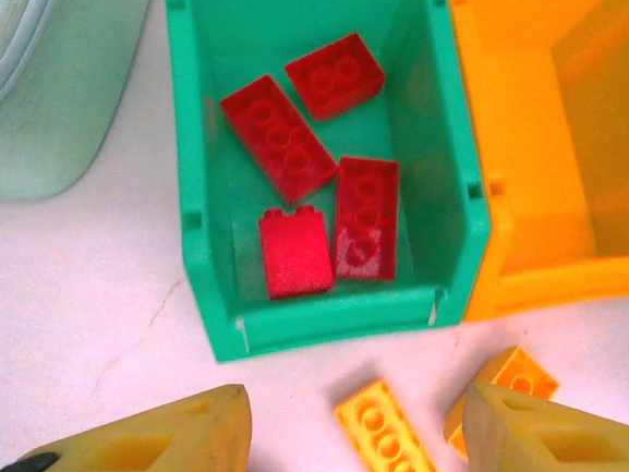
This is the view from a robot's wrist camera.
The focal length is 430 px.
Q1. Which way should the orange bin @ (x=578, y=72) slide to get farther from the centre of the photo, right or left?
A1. Right.

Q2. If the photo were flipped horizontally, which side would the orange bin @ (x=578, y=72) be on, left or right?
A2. Left.

